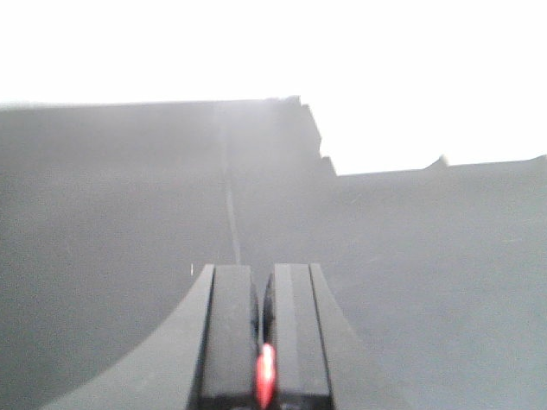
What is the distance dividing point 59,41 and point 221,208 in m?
0.343

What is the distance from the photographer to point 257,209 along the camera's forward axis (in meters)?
0.535

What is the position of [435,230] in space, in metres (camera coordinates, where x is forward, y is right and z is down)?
(0.526, 0.196, 0.031)

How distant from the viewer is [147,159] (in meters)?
0.591

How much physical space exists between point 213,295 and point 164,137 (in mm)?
559

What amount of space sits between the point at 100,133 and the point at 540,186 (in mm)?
626

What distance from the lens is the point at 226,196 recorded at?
54.8 centimetres

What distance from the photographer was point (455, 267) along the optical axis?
1.609 ft

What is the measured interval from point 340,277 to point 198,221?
0.180m

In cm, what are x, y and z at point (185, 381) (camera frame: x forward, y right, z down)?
(7.2, -1.5, 2.9)

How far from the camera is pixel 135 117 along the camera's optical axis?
0.657m

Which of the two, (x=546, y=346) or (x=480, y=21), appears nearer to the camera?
(x=546, y=346)

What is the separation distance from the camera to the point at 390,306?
1.474 ft

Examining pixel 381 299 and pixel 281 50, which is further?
pixel 281 50

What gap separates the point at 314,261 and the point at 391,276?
0.280 feet

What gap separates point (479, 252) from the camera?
507mm

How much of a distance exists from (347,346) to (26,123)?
0.681 m

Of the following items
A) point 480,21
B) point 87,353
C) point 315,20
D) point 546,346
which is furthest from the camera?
point 480,21

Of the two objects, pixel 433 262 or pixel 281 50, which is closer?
pixel 433 262

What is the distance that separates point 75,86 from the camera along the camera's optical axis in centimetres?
64.8

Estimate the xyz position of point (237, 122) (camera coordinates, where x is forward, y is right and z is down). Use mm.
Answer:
(665, -57, -131)

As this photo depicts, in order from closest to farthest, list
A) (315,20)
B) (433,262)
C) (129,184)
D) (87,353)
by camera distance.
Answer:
(87,353), (433,262), (129,184), (315,20)

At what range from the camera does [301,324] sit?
93 millimetres
